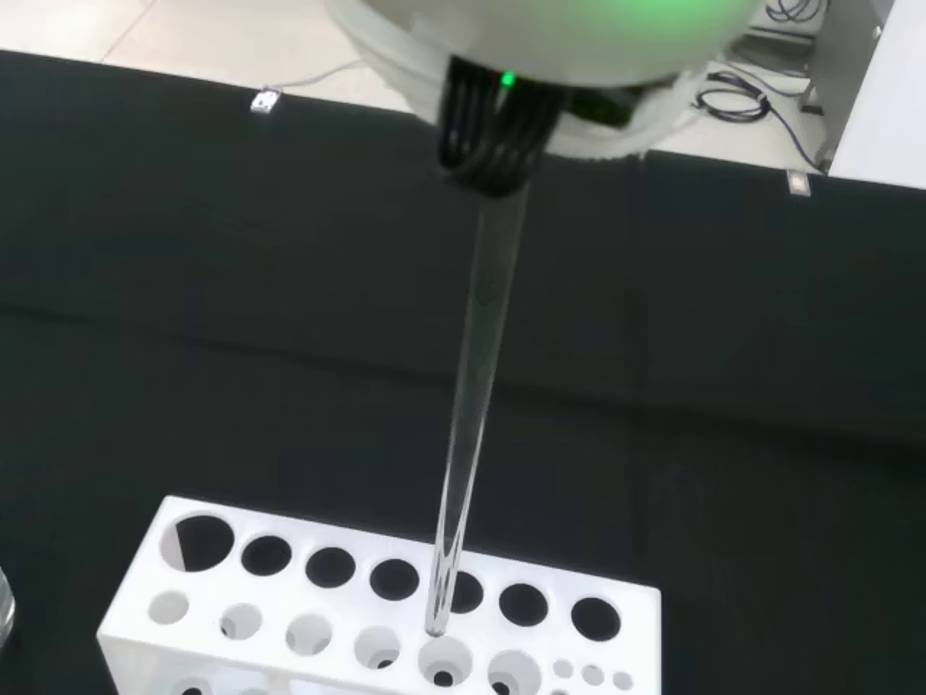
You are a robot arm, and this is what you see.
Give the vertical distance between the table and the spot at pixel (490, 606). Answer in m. 0.089
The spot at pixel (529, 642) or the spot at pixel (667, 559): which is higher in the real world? spot at pixel (529, 642)
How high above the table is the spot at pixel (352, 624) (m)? 0.088
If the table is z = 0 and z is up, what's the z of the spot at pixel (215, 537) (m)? 0.078
